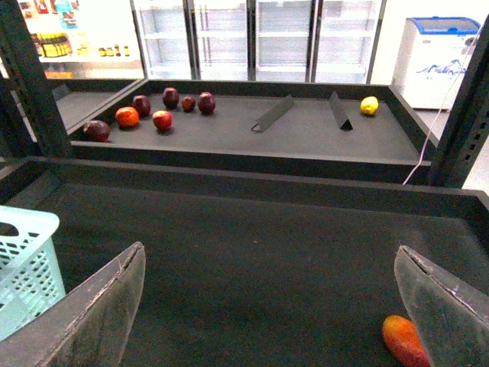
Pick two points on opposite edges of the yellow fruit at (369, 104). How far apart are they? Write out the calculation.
Real span ≈ 8.2 cm
Edge pixels: (369, 96), (369, 116)
Apparent span = 116 - 96 = 20 px
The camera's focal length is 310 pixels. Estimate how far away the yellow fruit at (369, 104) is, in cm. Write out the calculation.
Distance from the camera = focal length × real span / apparent span = 310 × 8.2 / 20 = 127.1 cm
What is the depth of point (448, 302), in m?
0.08
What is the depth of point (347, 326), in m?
0.51
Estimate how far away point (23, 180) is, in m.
0.84
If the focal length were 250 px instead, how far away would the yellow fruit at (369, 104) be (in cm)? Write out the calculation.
Distance from the camera = focal length × real span / apparent span = 250 × 8.2 / 20 = 102.5 cm
